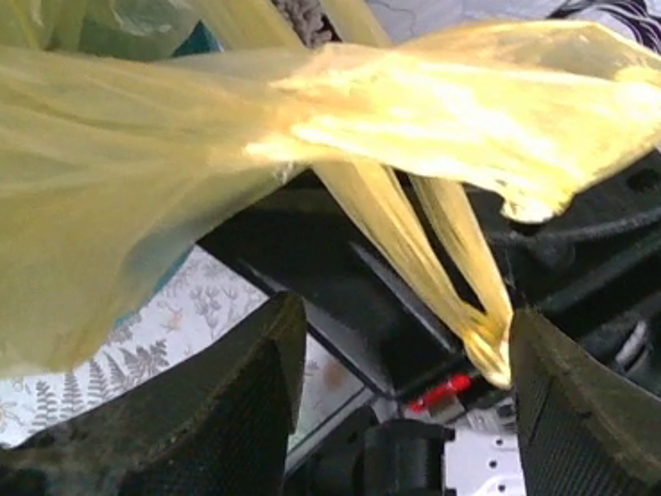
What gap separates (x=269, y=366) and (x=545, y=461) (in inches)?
1.82

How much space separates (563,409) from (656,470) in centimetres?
2.9

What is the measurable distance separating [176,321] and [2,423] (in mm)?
152

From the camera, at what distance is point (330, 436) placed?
24.65 inches

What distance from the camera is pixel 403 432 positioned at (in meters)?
0.56

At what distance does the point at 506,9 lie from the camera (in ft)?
2.43

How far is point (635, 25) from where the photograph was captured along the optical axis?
2.183 ft

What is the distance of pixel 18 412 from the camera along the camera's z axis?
48.0 cm

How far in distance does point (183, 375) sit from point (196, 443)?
0.97 inches

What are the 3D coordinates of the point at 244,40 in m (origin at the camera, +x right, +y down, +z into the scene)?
(-0.016, -0.039, 0.134)

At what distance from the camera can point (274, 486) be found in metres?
0.12

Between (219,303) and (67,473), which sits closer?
(67,473)

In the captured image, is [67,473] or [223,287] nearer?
[67,473]

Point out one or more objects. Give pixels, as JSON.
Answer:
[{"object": "bag", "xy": [441, 251]}]

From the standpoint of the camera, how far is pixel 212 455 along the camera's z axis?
8.5 centimetres

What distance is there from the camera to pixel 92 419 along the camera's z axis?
87mm

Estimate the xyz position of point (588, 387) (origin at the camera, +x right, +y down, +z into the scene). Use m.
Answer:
(0.036, 0.020, 0.095)
